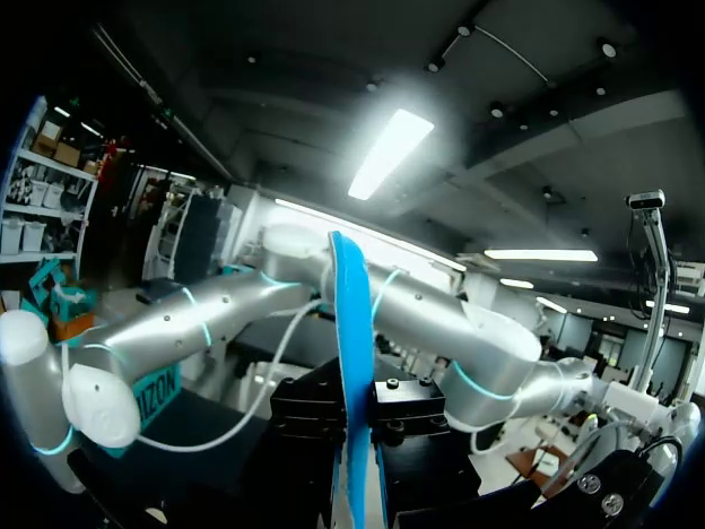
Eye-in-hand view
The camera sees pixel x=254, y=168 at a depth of 619.8 cm.
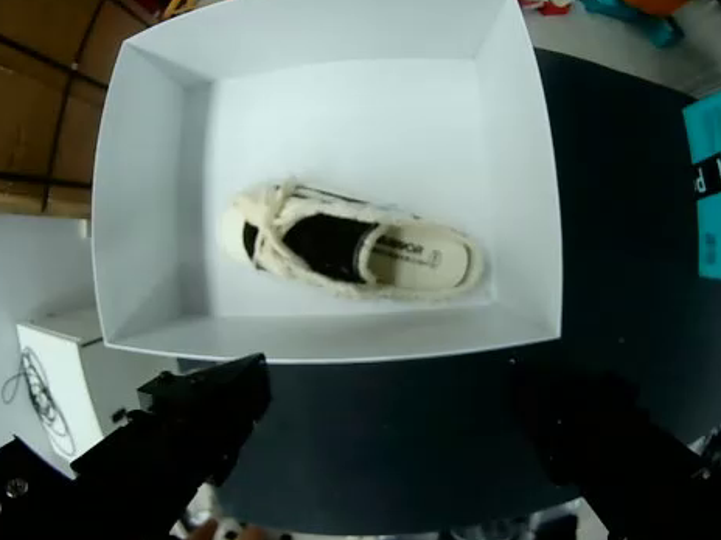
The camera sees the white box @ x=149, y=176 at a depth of 29.6 cm.
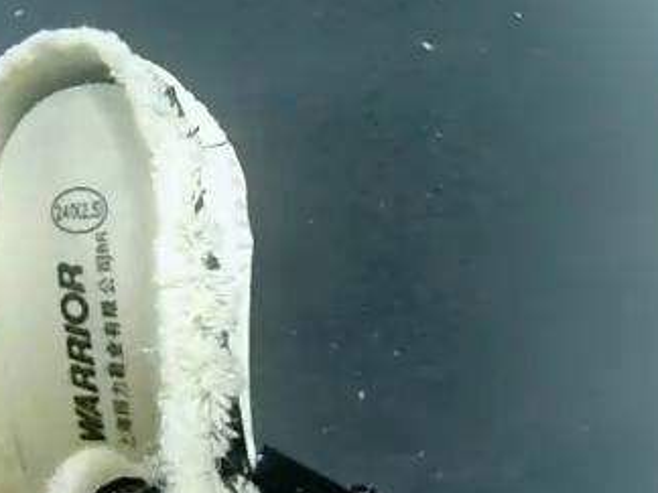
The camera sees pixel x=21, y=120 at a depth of 9.2 cm.
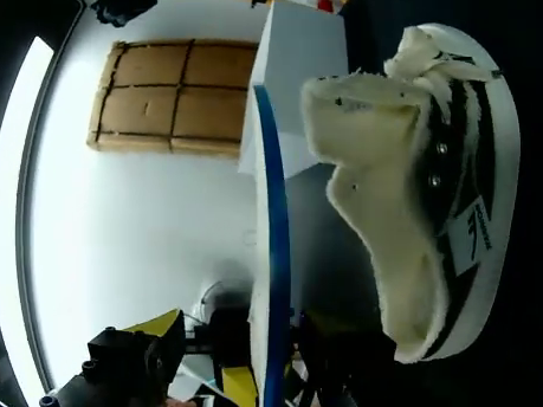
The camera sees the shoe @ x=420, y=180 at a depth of 9.6 cm.
